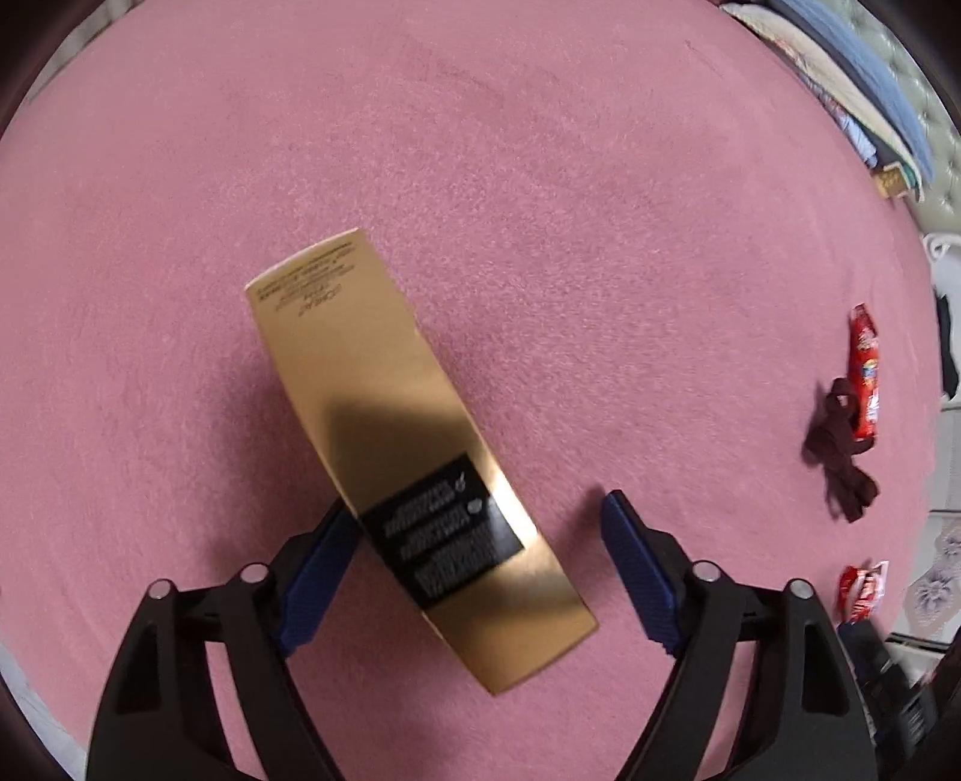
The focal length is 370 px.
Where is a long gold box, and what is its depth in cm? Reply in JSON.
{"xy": [385, 415], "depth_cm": 7.7}
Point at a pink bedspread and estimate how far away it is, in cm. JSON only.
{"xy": [541, 211], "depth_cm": 13.4}
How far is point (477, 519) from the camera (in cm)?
7.7
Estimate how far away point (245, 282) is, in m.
0.109
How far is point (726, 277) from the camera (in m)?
0.152
